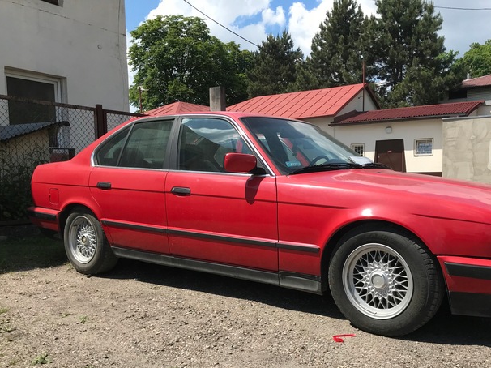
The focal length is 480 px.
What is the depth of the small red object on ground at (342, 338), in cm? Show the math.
Endpoints: (332, 338), (355, 336)
Real size ~ 15.6 cm
Apparent size = sqrt((355 - 332)**2 + (338 - 336)**2) = 23 px
Depth = focal length * real size / apparent size = 480 * 15.6 / 23 = 325.6 cm
